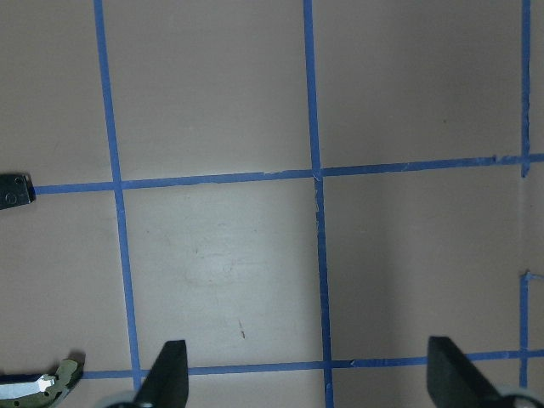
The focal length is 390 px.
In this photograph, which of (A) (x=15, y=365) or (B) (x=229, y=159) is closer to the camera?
(B) (x=229, y=159)

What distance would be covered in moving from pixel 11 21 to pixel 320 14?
357mm

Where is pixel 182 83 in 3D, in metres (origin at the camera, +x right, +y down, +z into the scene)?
(-0.107, -0.142, 0.458)

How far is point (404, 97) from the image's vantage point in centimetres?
45.3

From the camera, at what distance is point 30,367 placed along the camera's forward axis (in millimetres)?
502

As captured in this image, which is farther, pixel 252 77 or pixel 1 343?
pixel 1 343

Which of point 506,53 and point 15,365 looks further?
point 15,365

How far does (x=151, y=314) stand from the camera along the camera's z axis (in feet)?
1.61

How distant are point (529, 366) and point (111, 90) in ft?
1.99

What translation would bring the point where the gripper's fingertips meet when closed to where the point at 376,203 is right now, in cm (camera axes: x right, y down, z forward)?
(10.8, -6.0, 30.7)

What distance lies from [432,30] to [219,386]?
19.54 inches

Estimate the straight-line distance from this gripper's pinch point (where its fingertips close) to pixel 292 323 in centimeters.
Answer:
33.8

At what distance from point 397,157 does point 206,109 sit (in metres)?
0.23

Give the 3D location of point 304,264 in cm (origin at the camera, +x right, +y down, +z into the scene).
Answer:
(3.7, 7.2, 47.8)

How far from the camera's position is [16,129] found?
46.9 centimetres

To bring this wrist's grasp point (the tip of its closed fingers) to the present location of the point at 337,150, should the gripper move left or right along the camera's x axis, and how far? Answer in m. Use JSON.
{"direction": "right", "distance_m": 0.061}

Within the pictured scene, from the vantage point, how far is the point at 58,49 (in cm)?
45.7

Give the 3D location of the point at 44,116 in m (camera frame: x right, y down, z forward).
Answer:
(-0.272, -0.106, 0.466)

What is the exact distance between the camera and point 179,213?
1.559ft

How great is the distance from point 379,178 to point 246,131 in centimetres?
16.7

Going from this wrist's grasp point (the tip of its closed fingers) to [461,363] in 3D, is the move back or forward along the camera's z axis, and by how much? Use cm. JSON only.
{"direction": "back", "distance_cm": 3.7}

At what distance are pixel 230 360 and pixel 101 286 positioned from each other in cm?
18.5

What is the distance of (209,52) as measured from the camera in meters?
0.45

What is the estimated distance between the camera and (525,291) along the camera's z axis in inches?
18.68

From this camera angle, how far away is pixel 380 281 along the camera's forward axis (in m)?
0.48
